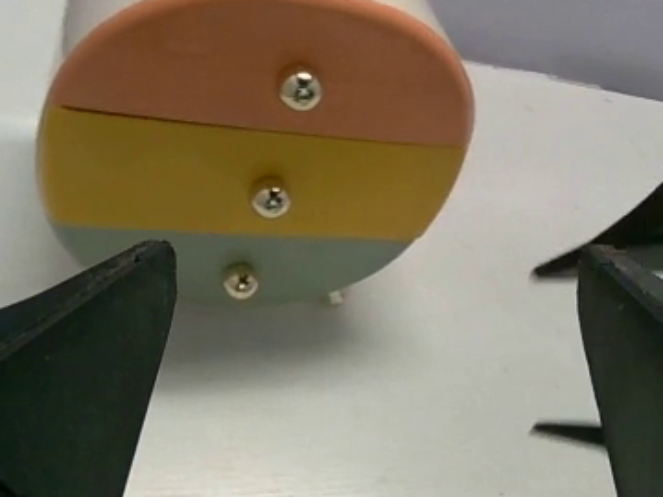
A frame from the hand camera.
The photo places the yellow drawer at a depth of 0.357 meters.
